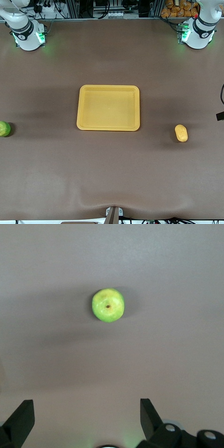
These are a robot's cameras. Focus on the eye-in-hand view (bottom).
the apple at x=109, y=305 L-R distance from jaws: 3.6 centimetres to the right.
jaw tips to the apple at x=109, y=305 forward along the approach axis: 26.2 centimetres.
